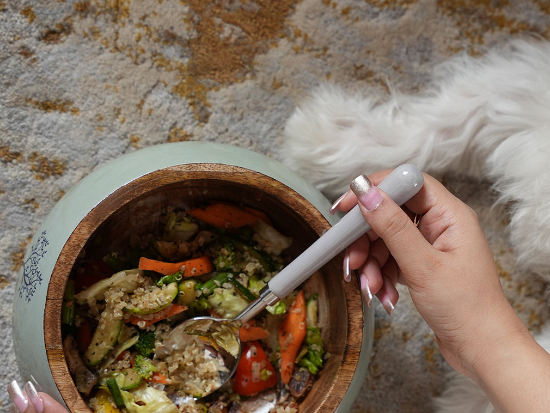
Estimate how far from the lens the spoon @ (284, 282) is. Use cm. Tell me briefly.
The distance from the camera to the spoon @ (284, 282) is 56.7 cm.

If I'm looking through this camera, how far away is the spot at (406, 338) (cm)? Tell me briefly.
Measured from the camera, the spot at (406, 338) is 71.1 cm away.

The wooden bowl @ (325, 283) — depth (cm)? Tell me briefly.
The camera is separated from the wooden bowl @ (325, 283) by 61.0 cm.

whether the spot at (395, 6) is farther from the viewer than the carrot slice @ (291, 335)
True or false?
True

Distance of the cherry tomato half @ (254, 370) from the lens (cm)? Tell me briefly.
Looking through the camera, the cherry tomato half @ (254, 370) is about 61.4 cm away.

